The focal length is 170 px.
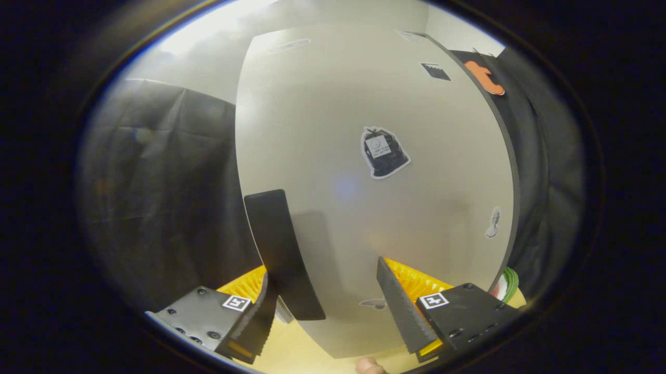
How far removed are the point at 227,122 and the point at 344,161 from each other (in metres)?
0.89

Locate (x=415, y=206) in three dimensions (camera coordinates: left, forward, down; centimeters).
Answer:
(-6.3, 12.7, 1.2)

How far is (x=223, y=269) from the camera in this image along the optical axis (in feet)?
1.77

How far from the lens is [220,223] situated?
1.958 ft

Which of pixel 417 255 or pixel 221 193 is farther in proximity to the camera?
pixel 221 193

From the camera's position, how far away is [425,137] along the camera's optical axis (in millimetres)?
126

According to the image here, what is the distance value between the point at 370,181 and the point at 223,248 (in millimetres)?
738

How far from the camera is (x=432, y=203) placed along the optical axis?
126mm

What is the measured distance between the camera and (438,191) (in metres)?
0.13

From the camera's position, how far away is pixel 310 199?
0.13m

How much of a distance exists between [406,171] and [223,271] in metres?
0.79

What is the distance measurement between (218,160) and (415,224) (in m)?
0.81

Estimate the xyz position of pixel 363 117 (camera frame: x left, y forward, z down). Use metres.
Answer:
(-0.022, 0.128, -0.073)

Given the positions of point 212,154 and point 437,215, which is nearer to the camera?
point 437,215

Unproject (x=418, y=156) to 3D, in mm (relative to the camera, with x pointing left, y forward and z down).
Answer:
(-66, 126, -35)

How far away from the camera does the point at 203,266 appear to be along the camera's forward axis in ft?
1.50

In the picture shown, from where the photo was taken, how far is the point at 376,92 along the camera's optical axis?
12.8cm

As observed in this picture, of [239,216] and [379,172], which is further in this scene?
[239,216]

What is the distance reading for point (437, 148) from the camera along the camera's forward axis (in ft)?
0.41

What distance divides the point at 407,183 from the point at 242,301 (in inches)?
5.71
